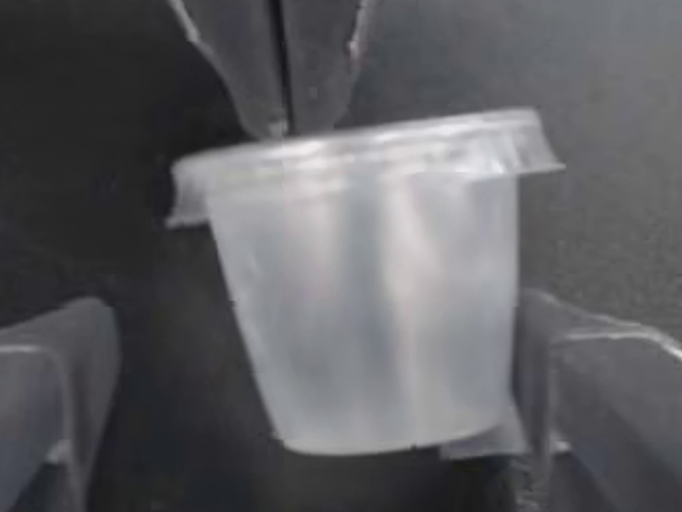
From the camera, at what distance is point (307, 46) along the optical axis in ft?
0.465

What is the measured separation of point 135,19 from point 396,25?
3.6 cm

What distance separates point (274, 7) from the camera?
5.51 inches

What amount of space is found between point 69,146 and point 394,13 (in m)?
0.049

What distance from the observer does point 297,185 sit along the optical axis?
11.7 centimetres

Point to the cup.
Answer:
(367,285)

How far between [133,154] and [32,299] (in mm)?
23

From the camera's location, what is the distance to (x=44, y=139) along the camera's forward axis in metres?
0.171

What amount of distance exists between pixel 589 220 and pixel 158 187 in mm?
58

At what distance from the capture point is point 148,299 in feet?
0.546

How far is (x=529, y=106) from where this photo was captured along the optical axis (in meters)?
0.182

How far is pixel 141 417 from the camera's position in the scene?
6.37 inches

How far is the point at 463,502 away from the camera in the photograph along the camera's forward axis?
0.164 metres

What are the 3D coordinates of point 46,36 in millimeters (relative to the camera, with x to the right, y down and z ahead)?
(-39, -29, 176)

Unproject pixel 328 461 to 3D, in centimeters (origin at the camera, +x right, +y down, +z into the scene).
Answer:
(-0.2, 2.5, 16.4)
